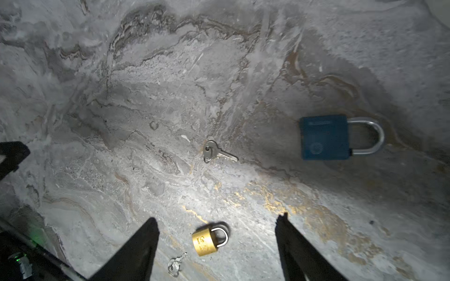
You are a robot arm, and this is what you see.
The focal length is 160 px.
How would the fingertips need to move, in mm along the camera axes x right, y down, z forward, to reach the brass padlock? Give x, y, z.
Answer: [-14, 56, 82]
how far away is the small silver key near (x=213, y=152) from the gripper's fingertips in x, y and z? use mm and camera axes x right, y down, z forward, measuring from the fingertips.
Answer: [-4, -33, 91]
